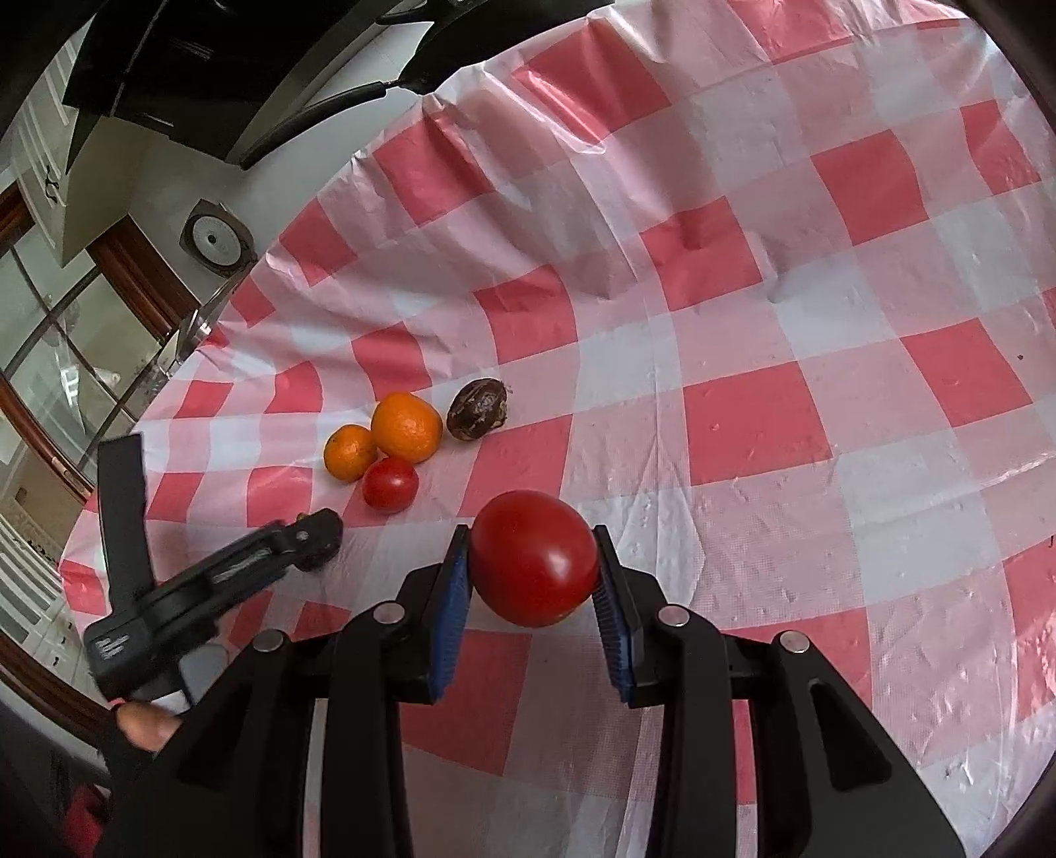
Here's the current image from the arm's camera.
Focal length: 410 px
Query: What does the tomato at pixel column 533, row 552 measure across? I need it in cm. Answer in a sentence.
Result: To grasp the tomato at pixel column 533, row 552, the gripper must open about 3.3 centimetres.
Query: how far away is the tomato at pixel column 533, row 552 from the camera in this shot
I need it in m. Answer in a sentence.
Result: The depth of the tomato at pixel column 533, row 552 is 0.094 metres.
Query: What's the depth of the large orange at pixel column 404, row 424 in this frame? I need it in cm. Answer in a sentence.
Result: The large orange at pixel column 404, row 424 has a depth from the camera of 22.4 centimetres.
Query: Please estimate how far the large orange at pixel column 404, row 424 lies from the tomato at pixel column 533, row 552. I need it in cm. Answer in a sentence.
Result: The real-world distance between the large orange at pixel column 404, row 424 and the tomato at pixel column 533, row 552 is approximately 15.3 centimetres.
